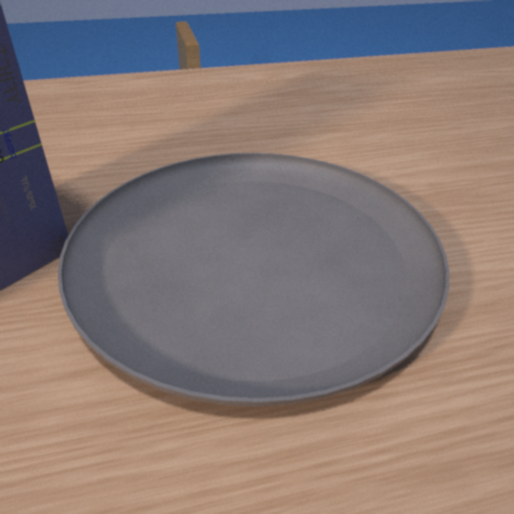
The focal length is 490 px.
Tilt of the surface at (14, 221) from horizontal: 90°
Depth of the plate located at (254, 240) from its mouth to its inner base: 1.3 centimeters
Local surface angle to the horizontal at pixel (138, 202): 21°
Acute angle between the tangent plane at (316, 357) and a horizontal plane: 0°
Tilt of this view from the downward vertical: 51°
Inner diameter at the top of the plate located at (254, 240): 22.0 centimeters
